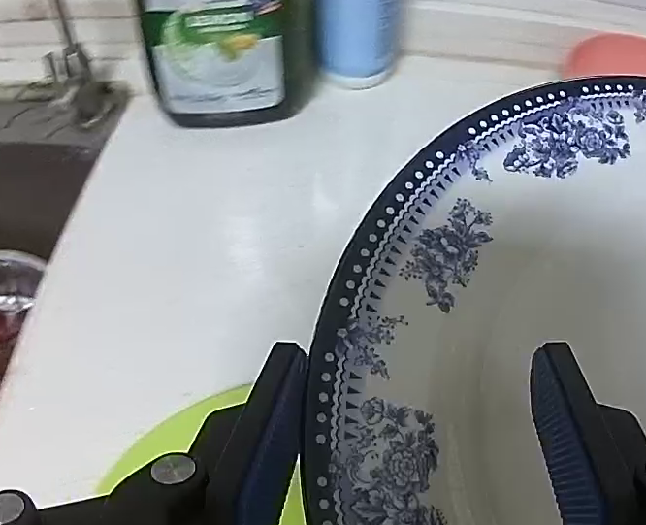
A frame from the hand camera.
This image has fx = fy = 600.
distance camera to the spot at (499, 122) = 15.8 cm.
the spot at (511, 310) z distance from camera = 14.8 cm.
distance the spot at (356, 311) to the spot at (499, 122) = 6.9 cm.
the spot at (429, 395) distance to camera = 13.3 cm.
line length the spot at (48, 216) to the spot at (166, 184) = 18.2 cm.
